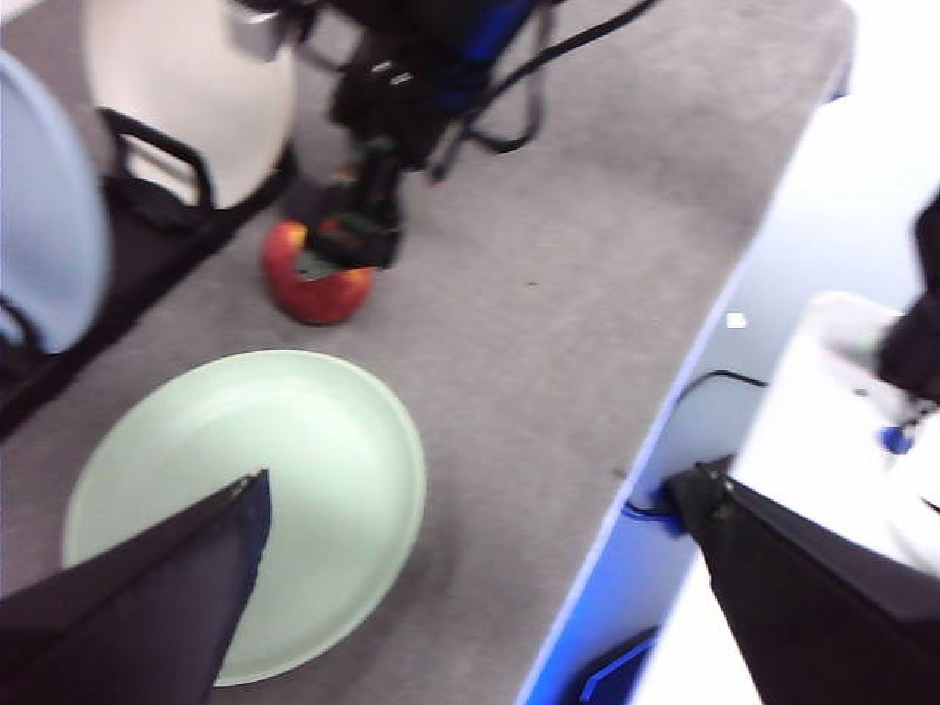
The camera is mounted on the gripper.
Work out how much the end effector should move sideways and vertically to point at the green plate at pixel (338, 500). 8.8 cm left, then 15.7 cm down
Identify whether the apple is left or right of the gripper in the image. Left
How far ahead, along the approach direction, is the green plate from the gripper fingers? Roughly 23.9 cm
